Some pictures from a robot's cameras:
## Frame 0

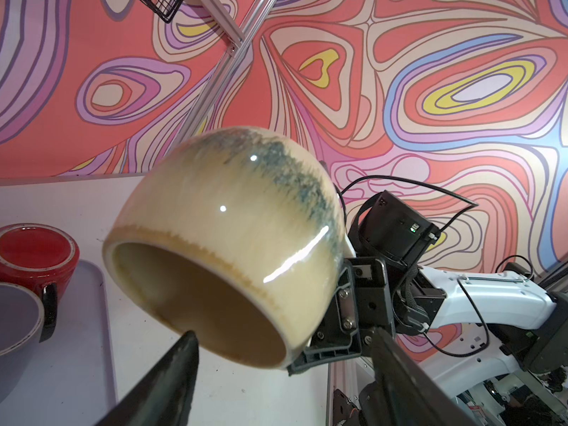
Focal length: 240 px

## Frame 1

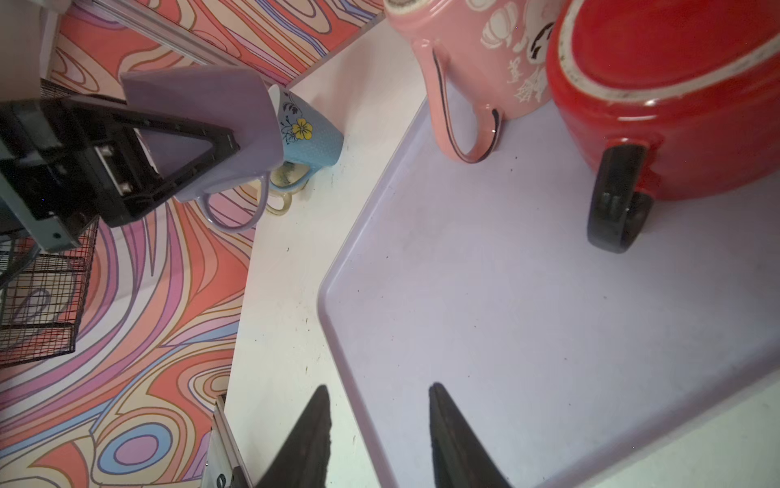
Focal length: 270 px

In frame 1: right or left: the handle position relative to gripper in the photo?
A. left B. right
B

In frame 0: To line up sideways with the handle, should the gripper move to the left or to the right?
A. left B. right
A

